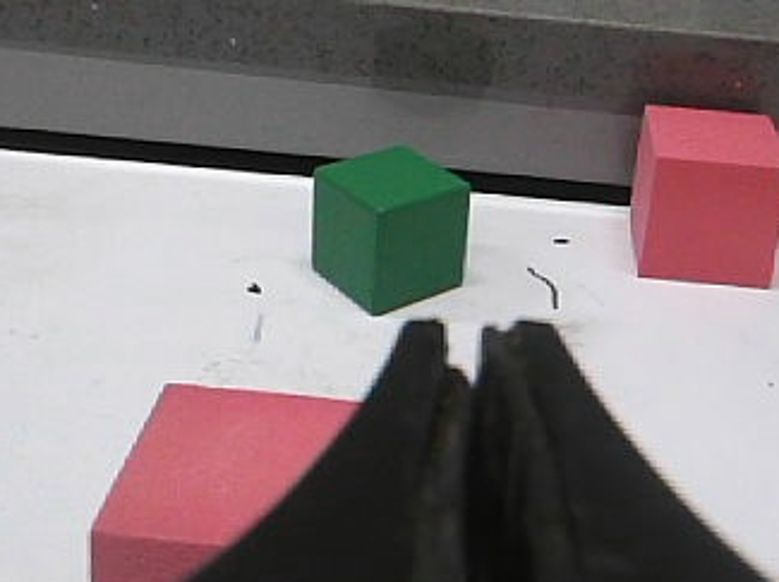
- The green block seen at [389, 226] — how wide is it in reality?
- 0.064 m
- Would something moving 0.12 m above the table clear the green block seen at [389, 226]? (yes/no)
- yes
